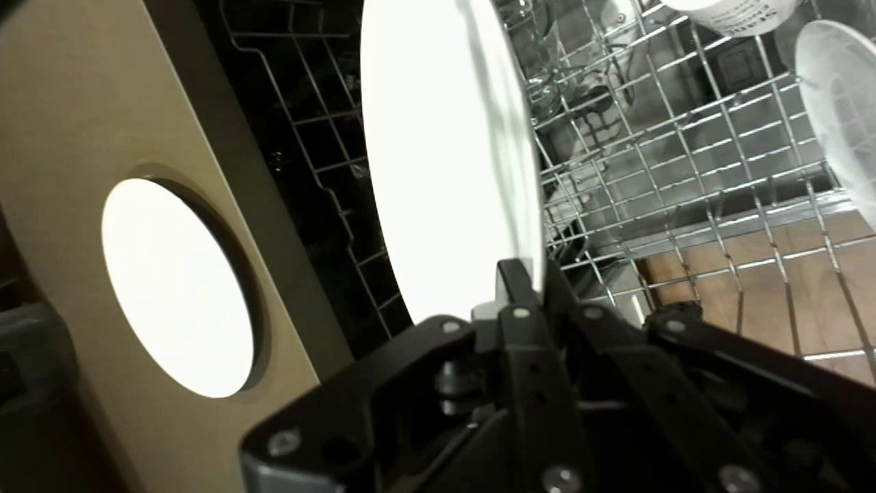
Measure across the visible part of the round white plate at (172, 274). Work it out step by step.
Real span ≈ 19.5 cm
Edges: (123, 181), (230, 394)
Apparent span = √((230 − 123)² + (394 − 181)²) = 238 px
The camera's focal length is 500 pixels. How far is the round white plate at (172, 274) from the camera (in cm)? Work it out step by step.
Depth = focal length × real span / apparent span = 500 × 19.5 / 238 = 41.0 cm
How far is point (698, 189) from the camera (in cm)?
50.6
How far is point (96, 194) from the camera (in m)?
0.490
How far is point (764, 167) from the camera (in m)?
0.469
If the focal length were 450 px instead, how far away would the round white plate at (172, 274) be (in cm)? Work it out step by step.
Depth = focal length × real span / apparent span = 450 × 19.5 / 238 = 36.9 cm
